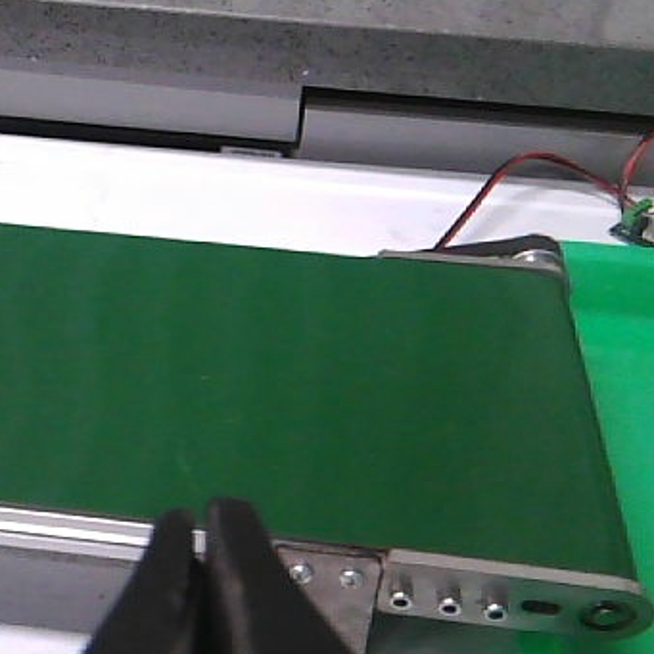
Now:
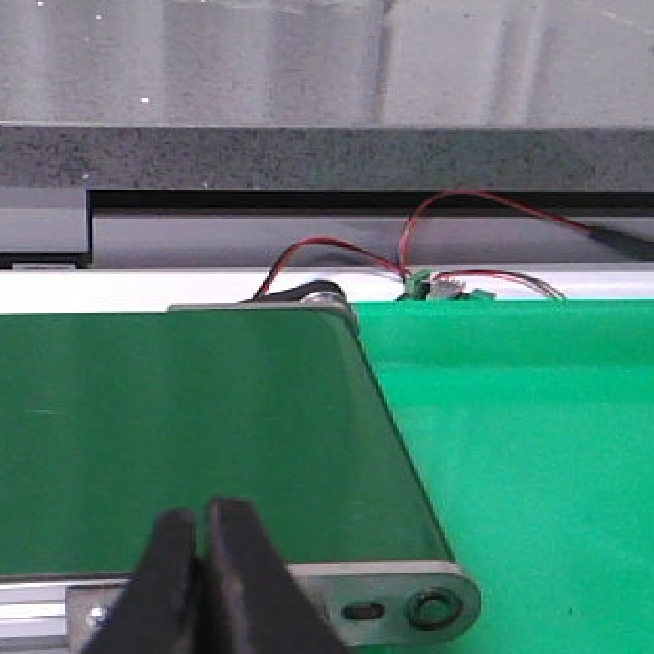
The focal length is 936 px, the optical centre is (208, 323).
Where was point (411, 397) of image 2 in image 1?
[610, 347]
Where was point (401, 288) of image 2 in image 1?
[618, 216]
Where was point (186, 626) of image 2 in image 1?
on the gripper
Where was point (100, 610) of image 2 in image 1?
[301, 568]
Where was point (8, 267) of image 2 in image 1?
[217, 150]
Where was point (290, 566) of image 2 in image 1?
[478, 559]
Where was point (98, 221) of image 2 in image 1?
[310, 112]
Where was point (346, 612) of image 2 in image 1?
[523, 605]
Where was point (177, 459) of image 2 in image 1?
[379, 427]
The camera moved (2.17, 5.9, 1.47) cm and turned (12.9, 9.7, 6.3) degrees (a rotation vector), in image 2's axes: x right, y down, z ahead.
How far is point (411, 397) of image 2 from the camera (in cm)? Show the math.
Match in image 1: (610, 347)
Lens distortion: small
Without the rotation = (610, 347) rotated by (-12.9, -9.7, -6.3) degrees = (453, 520)
Disparity in y = 520 - 397 = 123 px
Pixels from centre = 520 - 323 = 197 px
Depth = (focal length * move down - pixels from centre * move ahead) / disparity = (936 * 5.9 - 197 * 1.47) / 123 = (5522.4 - 289.59) / 123 = 5232.81 / 123 = 42.5 cm
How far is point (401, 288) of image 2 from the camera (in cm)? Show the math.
Match in image 1: (618, 216)
Lens distortion: small
Without the rotation = (618, 216) rotated by (-12.9, -9.7, -6.3) degrees = (437, 394)
Disparity in y = 394 - 288 = 106 px
Pixels from centre = 394 - 323 = 71 px
Depth = (focal length * move down - pixels from centre * move ahead) / disparity = (936 * 5.9 - 71 * 1.47) / 106 = (5522.4 - 104.37) / 106 = 5418.03 / 106 = 51.1 cm
